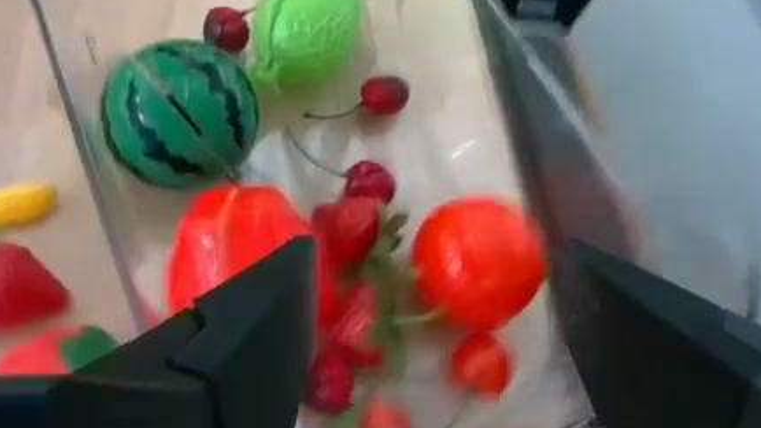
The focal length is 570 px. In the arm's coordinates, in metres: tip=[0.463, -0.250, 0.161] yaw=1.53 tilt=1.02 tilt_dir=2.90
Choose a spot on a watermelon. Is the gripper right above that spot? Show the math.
Watermelon: pixel (181, 111)
Spot straight below the gripper: (314, 406)
Error right in the picture ≈ -0.065 m
Error up in the picture ≈ 0.088 m
Picture right, in the arm's axes = (cos(yaw), sin(yaw)) = (cos(1.53), sin(1.53)) = (0.041, 0.999)
Picture up, in the arm's axes = (-sin(yaw), cos(yaw)) = (-0.999, 0.041)
Move = error right × picture right + error up × picture up = -0.065 × (0.041, 0.999) + 0.088 × (-0.999, 0.041) = (-0.091, -0.061) m
Goal = tip + move = (0.463, -0.250) + (-0.091, -0.061) = (0.372, -0.311) m
Distance to move = √((-0.091)² + (-0.061)²) = 0.110 m
Lined up (within 0.02 m)? 0.110 ≥ 0.02, so no
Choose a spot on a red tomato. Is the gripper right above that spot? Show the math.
Red tomato: pixel (479, 262)
Spot straight below the gripper: (314, 406)
Error right in the picture ≈ 0.055 m
Error up in the picture ≈ 0.051 m
Picture right, in the arm's axes = (cos(yaw), sin(yaw)) = (cos(1.53), sin(1.53)) = (0.041, 0.999)
Picture up, in the arm's axes = (-sin(yaw), cos(yaw)) = (-0.999, 0.041)
Move = error right × picture right + error up × picture up = 0.055 × (0.041, 0.999) + 0.051 × (-0.999, 0.041) = (-0.049, 0.057) m
Goal = tip + move = (0.463, -0.250) + (-0.049, 0.057) = (0.414, -0.193) m
Distance to move = √((-0.049)² + 0.057²) = 0.075 m
Lined up (within 0.02 m)? 0.075 ≥ 0.02, so no
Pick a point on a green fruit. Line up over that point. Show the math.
Green fruit: pixel (307, 21)
Spot straight below the gripper: (314, 406)
Error right in the picture ≈ -0.023 m
Error up in the picture ≈ 0.160 m
Picture right, in the arm's axes = (cos(yaw), sin(yaw)) = (cos(1.53), sin(1.53)) = (0.041, 0.999)
Picture up, in the arm's axes = (-sin(yaw), cos(yaw)) = (-0.999, 0.041)
Move = error right × picture right + error up × picture up = -0.023 × (0.041, 0.999) + 0.160 × (-0.999, 0.041) = (-0.161, -0.016) m
Goal = tip + move = (0.463, -0.250) + (-0.161, -0.016) = (0.302, -0.266) m
Distance to move = √((-0.161)² + (-0.016)²) = 0.162 m
Already lined up (within 0.02 m)? 0.162 ≥ 0.02, so no
